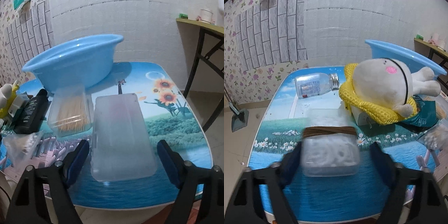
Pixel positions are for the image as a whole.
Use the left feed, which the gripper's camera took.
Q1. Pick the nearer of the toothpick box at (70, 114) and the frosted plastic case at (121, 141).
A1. The frosted plastic case.

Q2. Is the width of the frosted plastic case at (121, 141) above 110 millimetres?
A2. No.

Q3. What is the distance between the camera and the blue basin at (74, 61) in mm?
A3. 150 millimetres.

